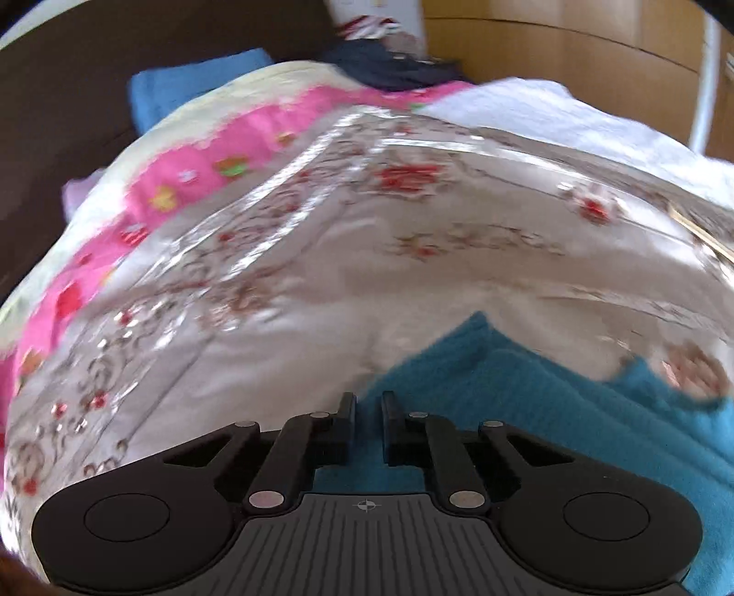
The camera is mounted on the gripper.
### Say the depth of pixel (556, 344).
231 mm

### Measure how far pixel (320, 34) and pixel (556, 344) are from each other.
1194 mm

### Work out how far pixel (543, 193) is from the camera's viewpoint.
390 mm

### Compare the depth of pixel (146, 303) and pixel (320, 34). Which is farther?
pixel (320, 34)

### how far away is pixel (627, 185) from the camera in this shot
360 mm

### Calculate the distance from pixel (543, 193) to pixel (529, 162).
60 mm

